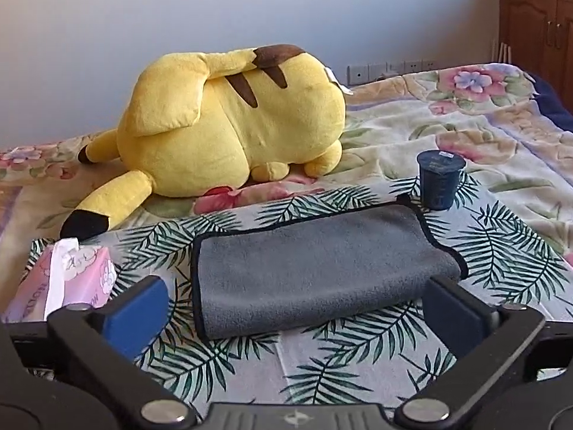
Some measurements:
Operator: Where along the depth axis is the yellow plush toy, counting from the camera?
a) 26.4 in
b) 48.8 in
c) 14.3 in
Robot: a
Operator: What is the length of the dark blue cup at its widest or tallest, whichever is longer?
a) 2.2 in
b) 1.6 in
c) 3.2 in
d) 1.1 in
Robot: c
Operator: How far does the grey towel lie from the point of view of this shot?
a) 40.6 in
b) 178.3 in
c) 85.1 in
d) 19.4 in
Robot: d
Operator: Estimate the distance that separates the dark blue cup at (441, 170) and the yellow plush toy at (203, 122).
a) 14.2 in
b) 22.0 in
c) 9.1 in
Robot: a
